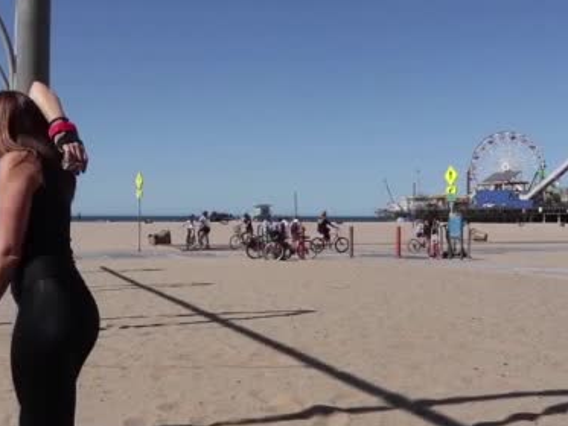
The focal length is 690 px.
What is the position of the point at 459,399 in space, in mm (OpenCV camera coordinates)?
(1402, 1502, 5667)

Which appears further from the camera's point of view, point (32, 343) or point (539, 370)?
point (539, 370)

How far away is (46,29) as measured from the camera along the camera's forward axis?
2890 mm

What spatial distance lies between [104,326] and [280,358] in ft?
9.97

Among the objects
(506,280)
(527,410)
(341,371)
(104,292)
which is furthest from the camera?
(506,280)

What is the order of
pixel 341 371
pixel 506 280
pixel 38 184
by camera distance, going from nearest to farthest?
pixel 38 184 < pixel 341 371 < pixel 506 280

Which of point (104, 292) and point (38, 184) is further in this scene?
point (104, 292)

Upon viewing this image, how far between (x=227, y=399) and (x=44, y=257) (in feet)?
11.5

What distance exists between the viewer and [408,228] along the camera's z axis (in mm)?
61149

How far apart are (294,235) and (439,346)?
642 inches

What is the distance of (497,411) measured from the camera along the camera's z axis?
5.34 meters

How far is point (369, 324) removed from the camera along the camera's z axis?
927 cm

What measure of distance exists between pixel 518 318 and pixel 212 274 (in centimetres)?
871

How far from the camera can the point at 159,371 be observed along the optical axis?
640 cm

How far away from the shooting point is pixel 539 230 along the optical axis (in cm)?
5733

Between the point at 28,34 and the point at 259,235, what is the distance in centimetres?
2301

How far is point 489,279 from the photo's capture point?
53.7 ft

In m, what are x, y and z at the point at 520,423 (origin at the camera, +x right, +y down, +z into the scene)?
(1.67, 1.50, 5.03)

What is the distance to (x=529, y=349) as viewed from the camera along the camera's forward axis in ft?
25.5

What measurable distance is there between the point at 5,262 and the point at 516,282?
14.8m

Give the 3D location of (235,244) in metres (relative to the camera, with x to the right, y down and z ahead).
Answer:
(-2.29, 1.46, 31.99)

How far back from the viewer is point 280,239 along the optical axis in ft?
77.4

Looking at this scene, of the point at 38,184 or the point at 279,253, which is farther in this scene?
the point at 279,253
